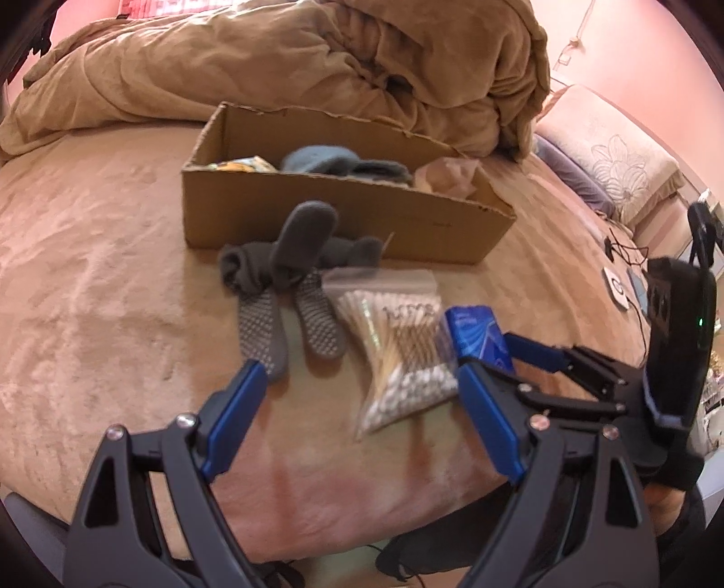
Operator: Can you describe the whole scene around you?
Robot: A bed with a tan cover has an open cardboard box on it, holding some grey-blue fabric and other small items. In front of the box are grey fabric items with dotted patches, a zip bag of cotton swabs and a blue packet, with black grippers with blue pads reaching in from the bottom and right. A bunched tan duvet lies behind the box, and a pillow with a floral design sits to the right beside a pinkish wall.
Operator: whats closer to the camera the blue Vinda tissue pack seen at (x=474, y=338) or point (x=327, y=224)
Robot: point (x=327, y=224)
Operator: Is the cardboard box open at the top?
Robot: Yes, the cardboard box is open.
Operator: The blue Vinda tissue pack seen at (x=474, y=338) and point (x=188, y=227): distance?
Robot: 20.0 cm
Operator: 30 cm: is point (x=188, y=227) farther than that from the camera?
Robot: no
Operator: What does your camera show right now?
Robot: A bed with an open cardboard box, grey dotted socks or gloves, a clear bag of cotton swabs and a blue packet on it, with black and blue grippers in the foreground.
